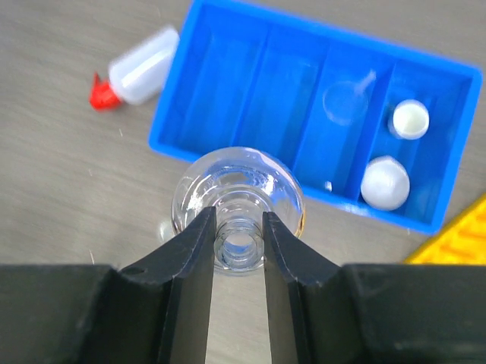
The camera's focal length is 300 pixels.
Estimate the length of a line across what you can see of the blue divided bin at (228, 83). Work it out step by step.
Physical span ≈ 34.8 cm
Edges: (171, 67), (463, 154)
Apparent span = √((463 - 171)² + (154 - 67)²) = 305 px
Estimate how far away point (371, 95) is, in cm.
41.4
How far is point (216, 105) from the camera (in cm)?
42.2
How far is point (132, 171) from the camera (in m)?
0.426
